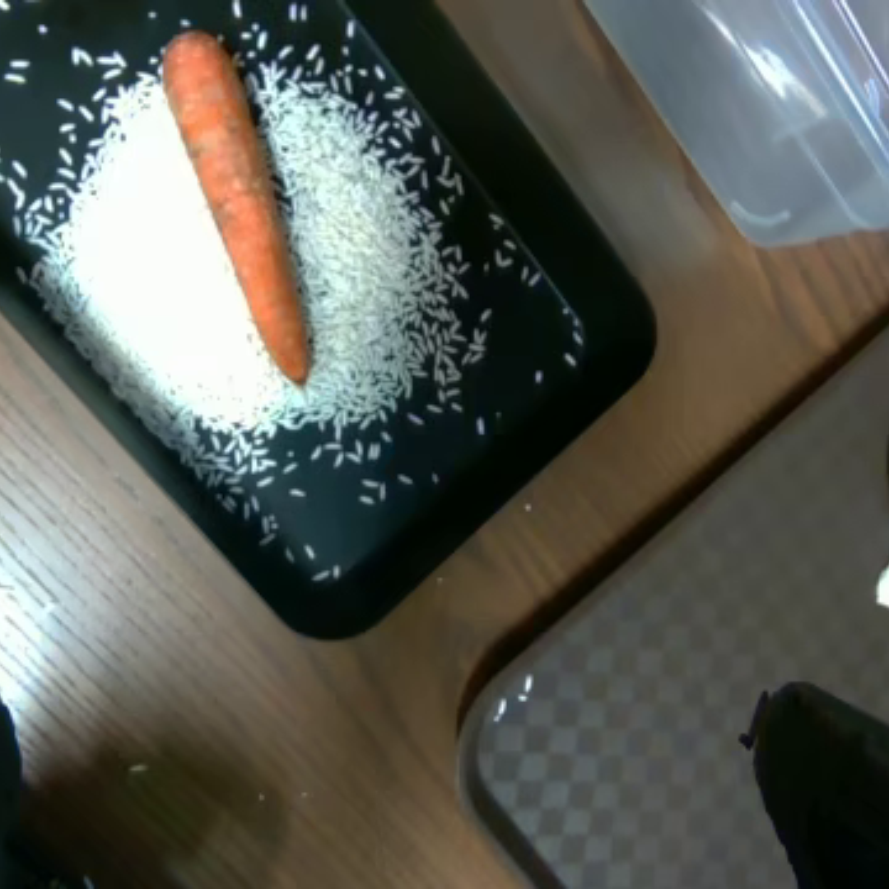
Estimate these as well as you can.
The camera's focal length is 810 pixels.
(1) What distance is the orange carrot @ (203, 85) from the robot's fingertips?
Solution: 25.2 centimeters.
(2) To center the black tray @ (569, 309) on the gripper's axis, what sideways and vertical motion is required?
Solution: 8.0 centimeters to the right / 2.7 centimeters down.
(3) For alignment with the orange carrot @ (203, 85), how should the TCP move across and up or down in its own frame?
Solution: 6.2 centimeters to the left / 6.3 centimeters up.
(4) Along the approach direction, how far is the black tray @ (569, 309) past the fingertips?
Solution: 26.4 centimeters.
